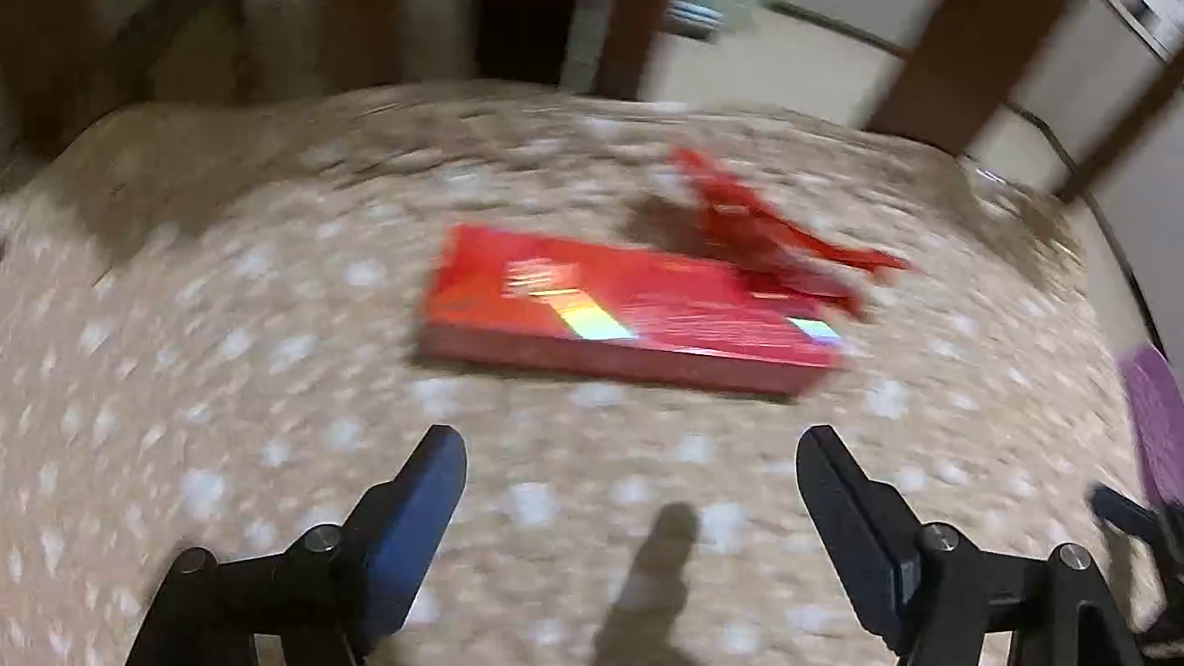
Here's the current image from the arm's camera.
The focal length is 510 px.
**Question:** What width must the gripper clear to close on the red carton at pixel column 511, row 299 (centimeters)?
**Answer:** 5

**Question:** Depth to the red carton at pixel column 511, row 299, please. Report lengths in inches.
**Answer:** 6

